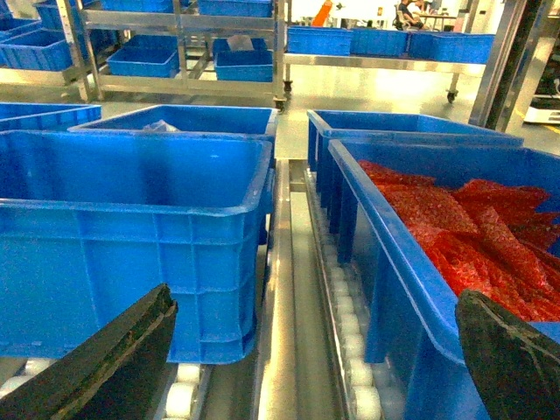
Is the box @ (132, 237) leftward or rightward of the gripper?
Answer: left
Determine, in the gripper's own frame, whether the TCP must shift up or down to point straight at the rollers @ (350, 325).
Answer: down
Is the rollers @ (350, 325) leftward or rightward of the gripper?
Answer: right
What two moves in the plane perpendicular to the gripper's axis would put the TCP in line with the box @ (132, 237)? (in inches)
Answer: 5.4 inches to the left, 3.4 inches down
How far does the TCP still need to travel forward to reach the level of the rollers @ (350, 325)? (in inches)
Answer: 8.6 inches
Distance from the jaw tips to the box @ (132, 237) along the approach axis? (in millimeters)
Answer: 158 millimeters
